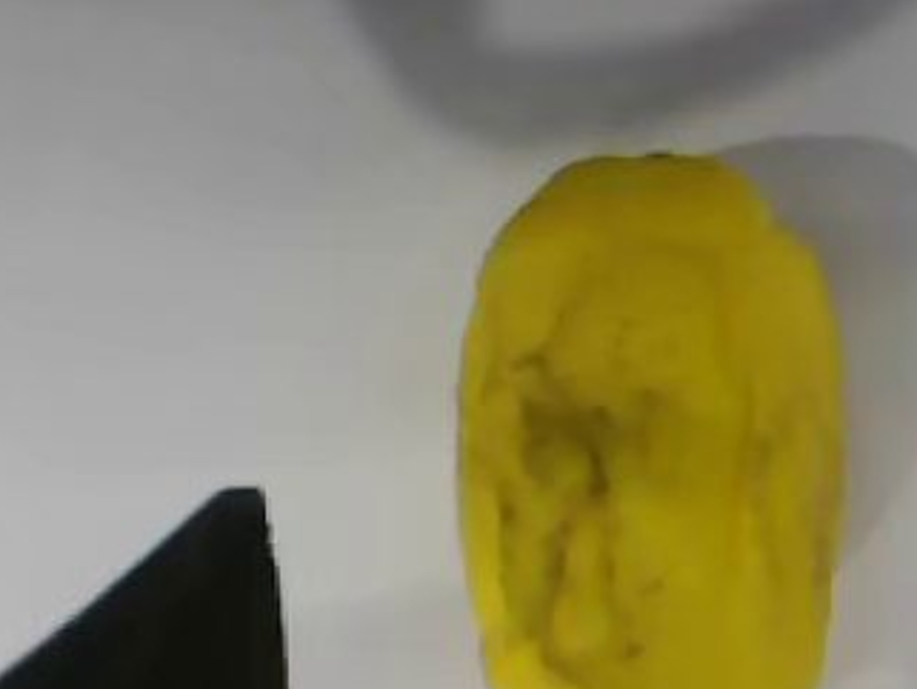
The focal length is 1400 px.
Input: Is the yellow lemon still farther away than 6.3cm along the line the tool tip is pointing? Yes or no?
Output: no
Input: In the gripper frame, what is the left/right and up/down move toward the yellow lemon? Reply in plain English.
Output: Move the gripper 0.4cm to the right and 0.2cm up.
